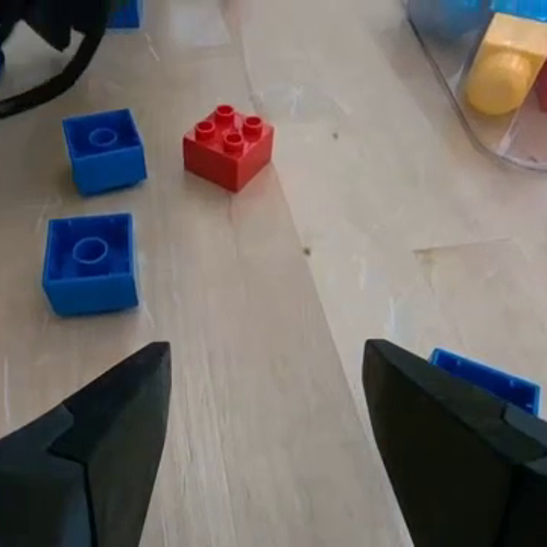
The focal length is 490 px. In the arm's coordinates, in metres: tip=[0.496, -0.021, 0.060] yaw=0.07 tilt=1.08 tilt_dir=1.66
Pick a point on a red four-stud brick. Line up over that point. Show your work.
Red four-stud brick: at (228, 148)
Going straight down, the gripper lands at: (263, 462)
Offset right in the picture ≈ -0.009 m
Offset up in the picture ≈ 0.132 m
Picture right, in the arm's axes = (cos(yaw), sin(yaw)) = (cos(0.07), sin(0.07)) = (0.998, 0.070)
Picture up, in the arm's axes = (-sin(yaw), cos(yaw)) = (-0.070, 0.998)
Move = offset right * picture right + offset up * picture up = -0.009 * (0.998, 0.070) + 0.132 * (-0.070, 0.998) = (-0.018, 0.131) m
Target = tip + move = (0.496, -0.021) + (-0.018, 0.131) = (0.478, 0.110) m
Distance to move = sqrt((-0.018)^2 + 0.131^2) = 0.132 m
Lined up already (within 0.02 m)? 0.132 >= 0.02, so no
